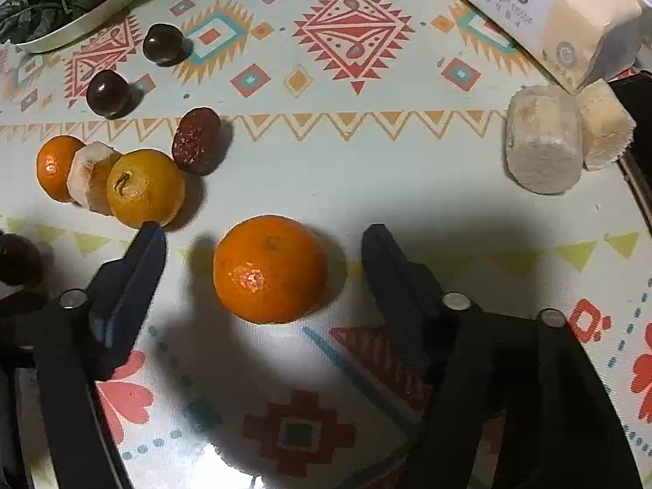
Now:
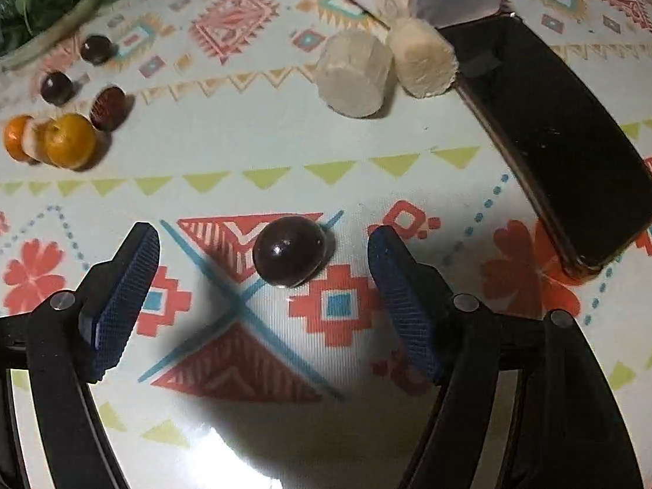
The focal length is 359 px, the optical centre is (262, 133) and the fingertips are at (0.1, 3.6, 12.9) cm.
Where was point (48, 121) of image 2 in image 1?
[110, 158]
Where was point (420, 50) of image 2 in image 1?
[612, 124]
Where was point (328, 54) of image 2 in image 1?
[535, 119]
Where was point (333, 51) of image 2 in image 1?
[542, 117]
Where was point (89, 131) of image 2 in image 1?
[178, 180]
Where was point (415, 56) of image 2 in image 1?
[607, 130]
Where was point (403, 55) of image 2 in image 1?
[599, 129]
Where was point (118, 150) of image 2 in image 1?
[216, 206]
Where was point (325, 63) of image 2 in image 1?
[533, 131]
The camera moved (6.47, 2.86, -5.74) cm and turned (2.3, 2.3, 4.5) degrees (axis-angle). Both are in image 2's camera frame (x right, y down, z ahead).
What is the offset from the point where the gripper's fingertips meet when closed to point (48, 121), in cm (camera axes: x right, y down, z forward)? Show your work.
Match in image 1: (110, 158)
Lens distortion: significant, but it mostly cancels in the depth
With the camera's turn undone = (110, 158) rotated by (-2.3, -2.3, -4.5) degrees = (95, 186)
Disparity in y = 186 - 121 = 65 px
Pixels from centre = 186 - 133 = 53 px
Depth = (focal length * move down - pixels from centre * move ahead) / disparity = (359 * 2.86 - 53 * (-5.74)) / 65 = (1026.74 - (-304.22)) / 65 = 1330.96 / 65 = 20.5 cm
Right of the camera ≈ -14.0 cm
Down from the camera ≈ -0.8 cm
Offset = (right, down, depth) - fingertips = (-14.0, -0.8, 20.5) - (0.1, 3.6, 12.9) = (-14.1, -4.4, 7.6) cm
Would the fingertips close on that exact spot? no
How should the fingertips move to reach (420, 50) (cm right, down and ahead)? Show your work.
Match in image 1: (612, 124)
Lens distortion: too large to triangulate
Depth ≈ 15.8 cm
Right of the camera ≈ 7.6 cm
Down from the camera ≈ -4.0 cm
Offset = (right, down, depth) - fingertips = (7.6, -4.0, 15.8) - (0.1, 3.6, 12.9) = (7.5, -7.6, 2.9) cm
Would the fingertips close on that exact spot? no
